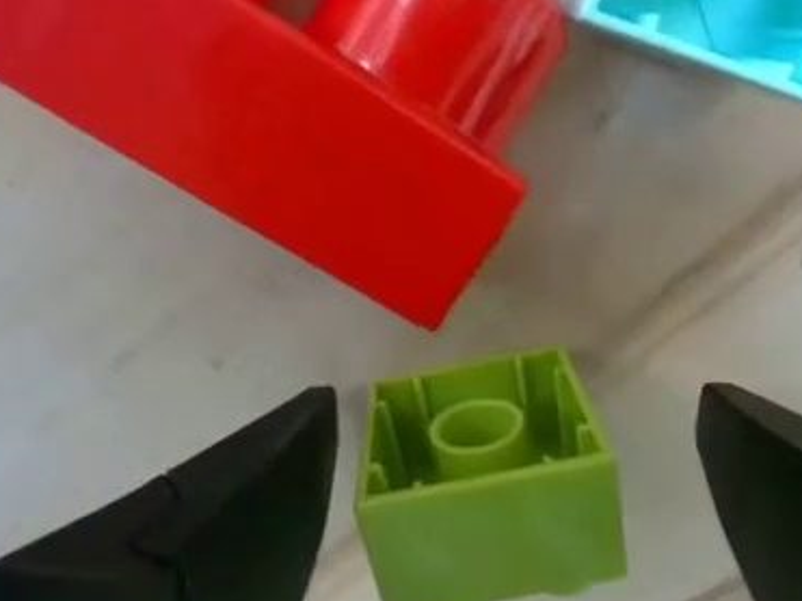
How much jaw opening does the small lime-green plastic block @ x=487, y=478 require?
Answer: 1.3 in.
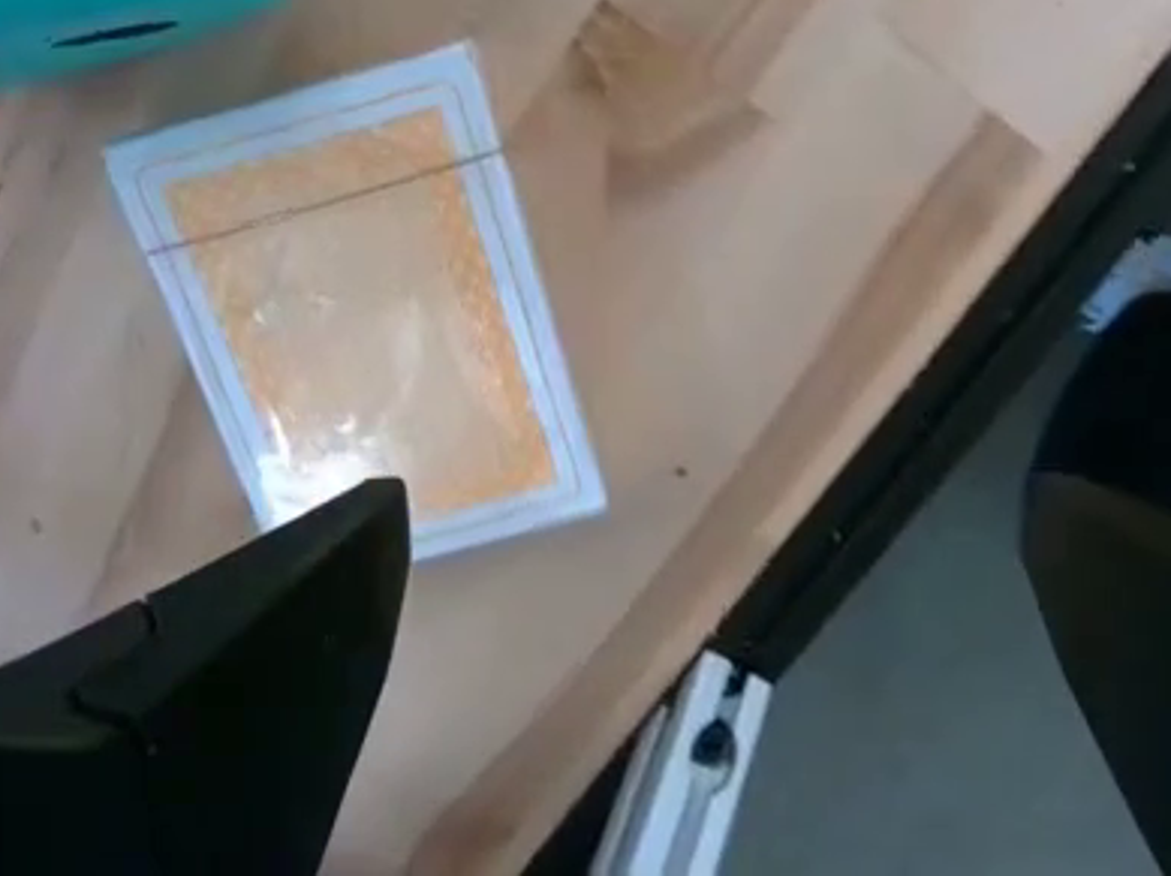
How much jaw opening does the flat card pack @ x=356, y=296 require?
Answer: 2.6 in.
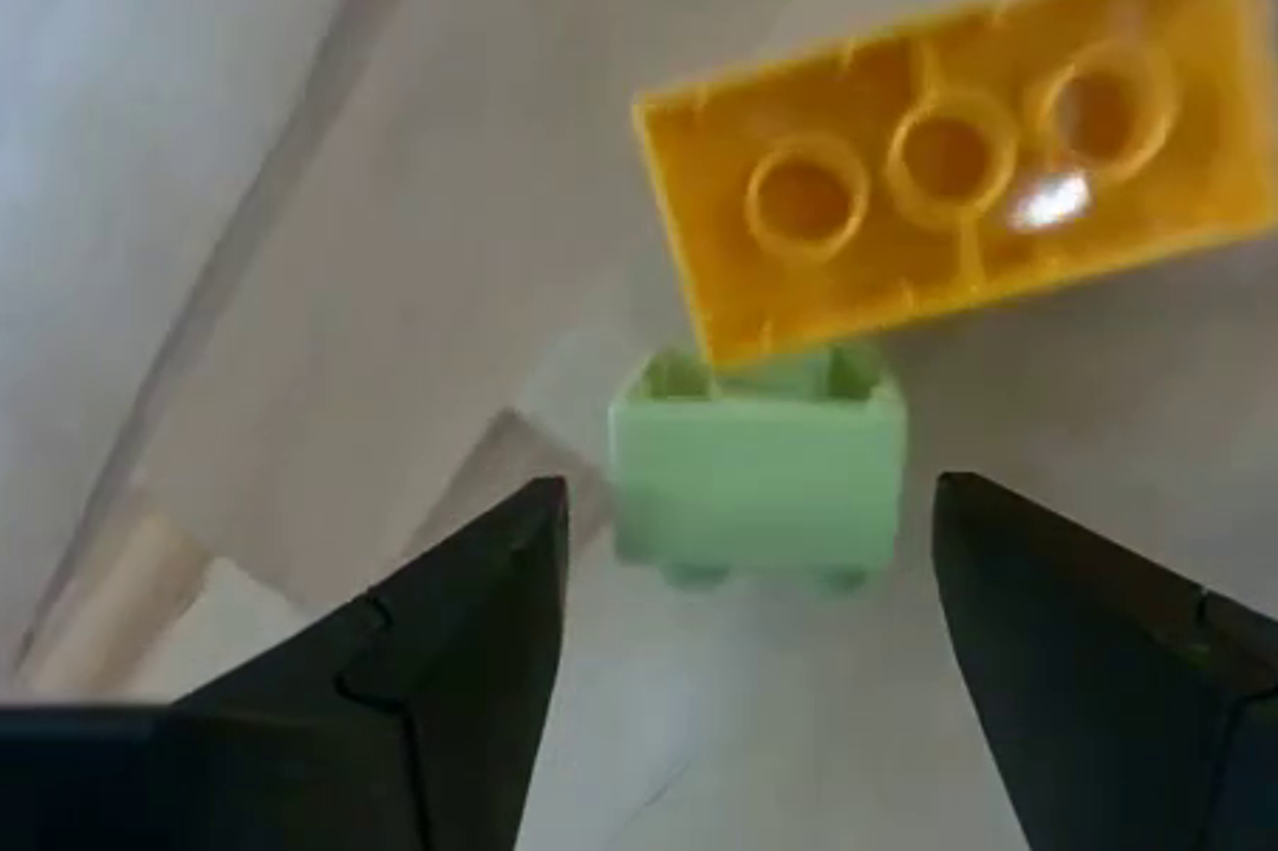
How much jaw opening does the small light-green block @ x=759, y=470 require?
Answer: 1.2 in.
